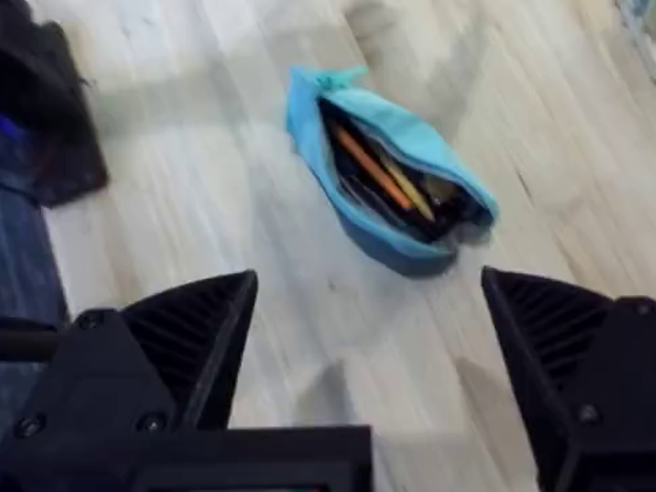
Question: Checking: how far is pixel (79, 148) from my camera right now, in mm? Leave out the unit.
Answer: 517

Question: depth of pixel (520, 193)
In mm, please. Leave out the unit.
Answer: 472

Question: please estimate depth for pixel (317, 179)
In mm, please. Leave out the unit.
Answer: 493

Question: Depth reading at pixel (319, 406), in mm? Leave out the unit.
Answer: 447

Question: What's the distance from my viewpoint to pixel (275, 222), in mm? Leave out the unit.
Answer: 491

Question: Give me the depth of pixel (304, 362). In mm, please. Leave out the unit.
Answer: 457

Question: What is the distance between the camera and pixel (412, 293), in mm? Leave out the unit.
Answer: 461

